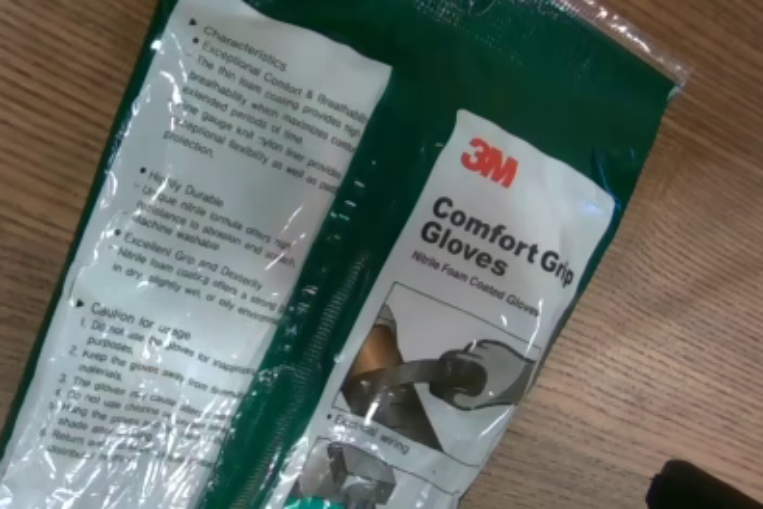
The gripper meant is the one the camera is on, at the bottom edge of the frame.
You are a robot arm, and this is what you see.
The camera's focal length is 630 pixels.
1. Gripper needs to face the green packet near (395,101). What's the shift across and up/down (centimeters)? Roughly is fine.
right: 2 centimetres, up: 4 centimetres
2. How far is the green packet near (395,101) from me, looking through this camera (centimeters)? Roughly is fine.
roughly 15 centimetres
